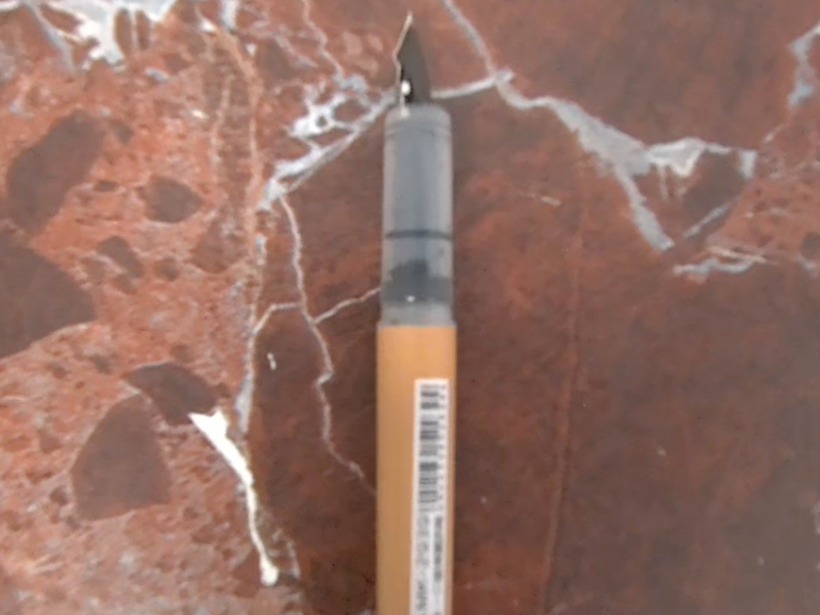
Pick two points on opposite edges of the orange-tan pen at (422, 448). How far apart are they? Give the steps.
True span ≈ 1.1 cm
Edge pixels: (378, 448), (452, 448)
Apparent span = 452 - 378 = 74 px
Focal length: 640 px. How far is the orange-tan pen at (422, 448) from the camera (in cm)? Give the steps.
Distance from the camera = focal length * true span / apparent span = 640 * 1.1 / 74 = 9.5 cm
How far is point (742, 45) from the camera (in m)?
0.11
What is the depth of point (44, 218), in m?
0.10
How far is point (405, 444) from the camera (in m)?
0.09
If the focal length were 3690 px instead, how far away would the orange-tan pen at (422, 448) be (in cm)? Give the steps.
Distance from the camera = focal length * true span / apparent span = 3690 * 1.1 / 74 = 54.9 cm
